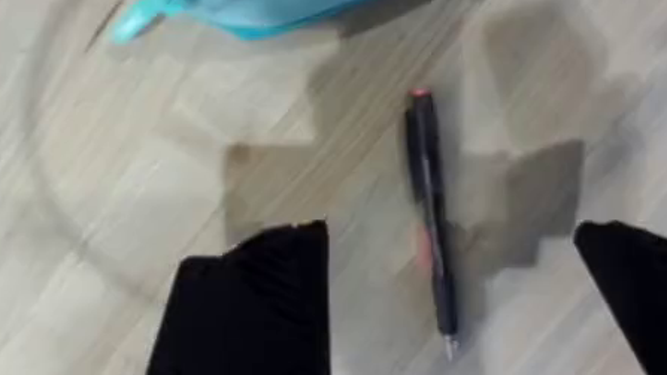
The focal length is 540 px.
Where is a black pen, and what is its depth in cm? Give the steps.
Position in the image: (423, 154)
Endpoints: (417, 90), (442, 335)
Size in pixels = √((442 − 417)² + (335 − 90)²) = 246 px
Real size ≈ 12.9 cm
Distance from the camera = focal length × real size / size in pixels = 540 × 12.9 / 246 = 28.3 cm
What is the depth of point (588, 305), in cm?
30.4
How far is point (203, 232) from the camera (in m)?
0.28
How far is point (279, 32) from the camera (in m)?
0.25
